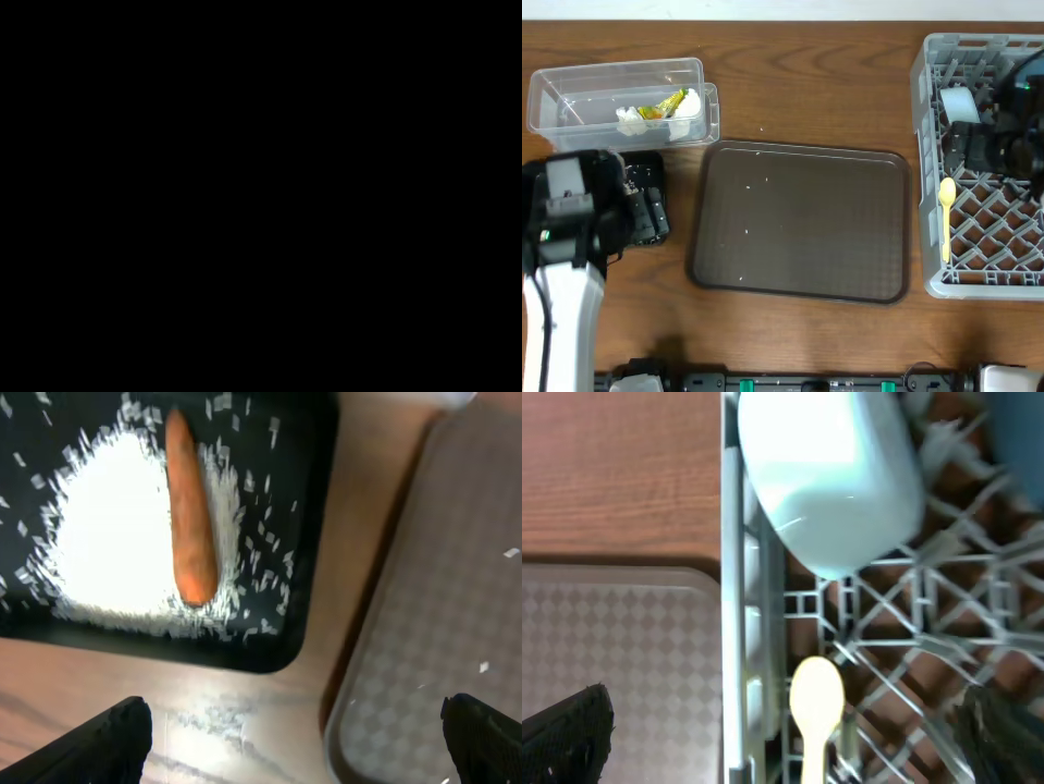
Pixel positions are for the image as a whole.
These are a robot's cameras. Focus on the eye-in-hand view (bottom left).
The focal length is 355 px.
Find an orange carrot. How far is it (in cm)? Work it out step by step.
Position in the image: (189, 506)
Edge pixels: (171, 510), (208, 505)
Span in the image = sqrt((208 - 171)^2 + (510 - 505)^2) = 37 px
Actual span: about 2.3 cm
Distance = focal length * actual span / span in the image = 355 * 2.3 / 37 = 22.1 cm
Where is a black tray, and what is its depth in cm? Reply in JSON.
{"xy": [310, 556], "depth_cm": 24.0}
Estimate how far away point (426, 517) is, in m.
0.258
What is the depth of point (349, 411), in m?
0.255
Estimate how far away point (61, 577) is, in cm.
23.0
